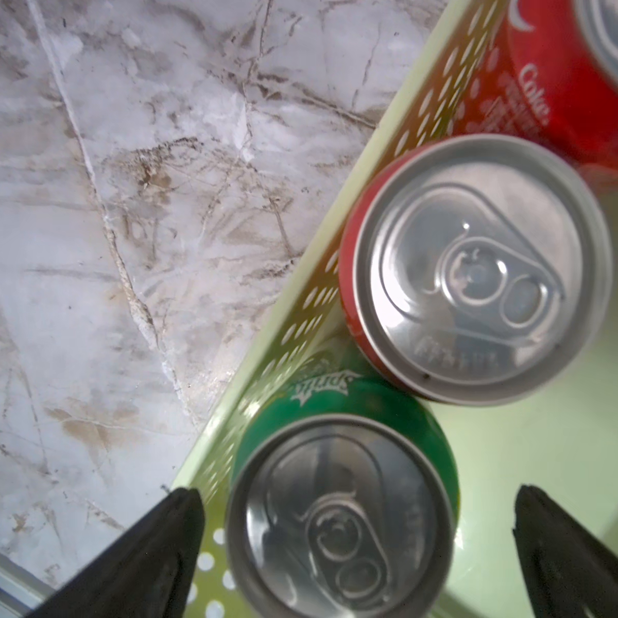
> Homework: given the wrist camera view, must the robot's hand move up or down to point directly at the dark green-and-white can at [343, 503]?
up
> Is the red cola can at [477, 252] to your left, gripper-wise?
no
> How far ahead of your fingertips is the red cola can at [477, 252], counting only the way the gripper faces (mm)? No need to be exact.
11
> How far up or down in the gripper frame must the TCP shift to be aligned with the red cola can at [477, 252] (mm)? No need to be exact. Positive means up.
64
